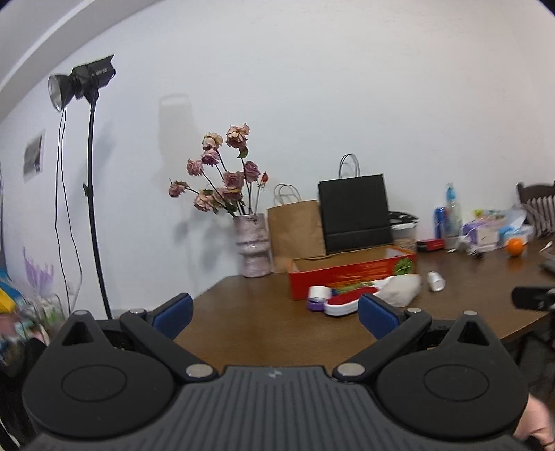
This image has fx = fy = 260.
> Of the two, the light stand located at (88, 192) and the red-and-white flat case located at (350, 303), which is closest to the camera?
The red-and-white flat case.
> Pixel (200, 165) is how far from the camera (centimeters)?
~92 cm.
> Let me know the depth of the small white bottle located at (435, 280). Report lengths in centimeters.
~49 cm.
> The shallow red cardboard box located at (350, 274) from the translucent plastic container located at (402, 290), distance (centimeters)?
~16 cm.
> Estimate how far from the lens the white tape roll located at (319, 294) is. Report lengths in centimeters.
~52 cm.
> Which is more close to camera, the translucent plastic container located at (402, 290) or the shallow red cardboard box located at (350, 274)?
The translucent plastic container.
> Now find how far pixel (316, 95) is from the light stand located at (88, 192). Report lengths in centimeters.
~105 cm.
